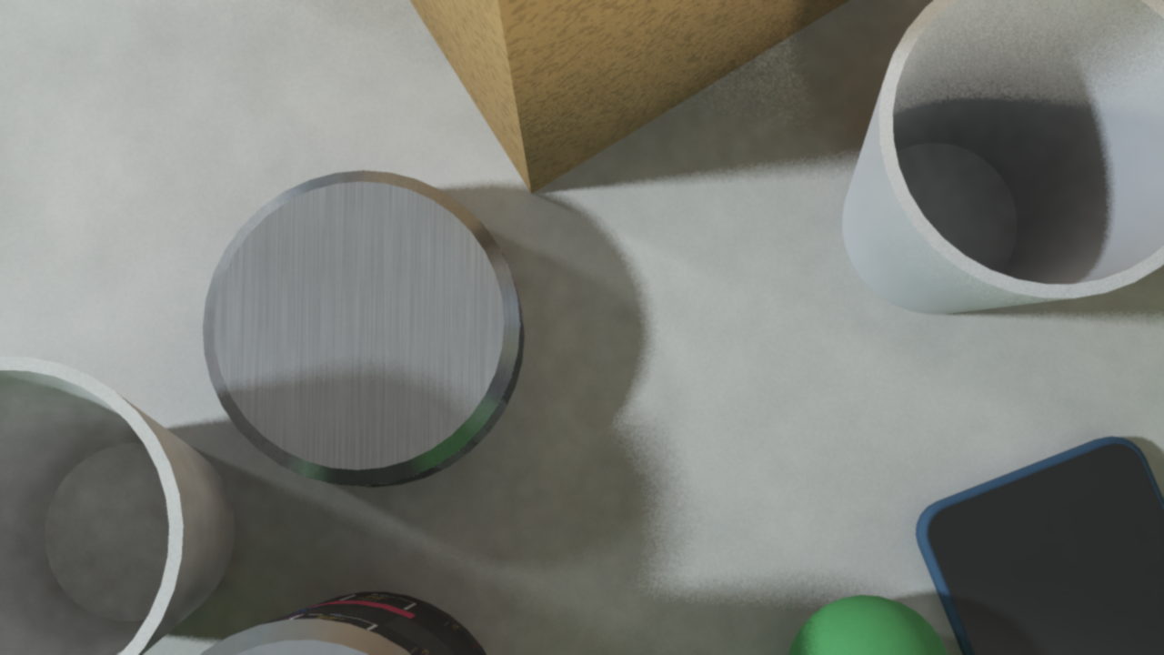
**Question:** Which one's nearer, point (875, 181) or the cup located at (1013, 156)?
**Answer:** point (875, 181)

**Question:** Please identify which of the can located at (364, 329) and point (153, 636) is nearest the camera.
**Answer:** point (153, 636)

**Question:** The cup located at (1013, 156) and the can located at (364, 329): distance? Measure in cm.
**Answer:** 18.6

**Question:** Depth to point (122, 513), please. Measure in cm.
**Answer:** 41.2

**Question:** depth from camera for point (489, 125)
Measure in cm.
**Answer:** 42.5

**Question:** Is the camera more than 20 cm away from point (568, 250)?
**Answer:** yep

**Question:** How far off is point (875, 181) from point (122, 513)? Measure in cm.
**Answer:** 22.8

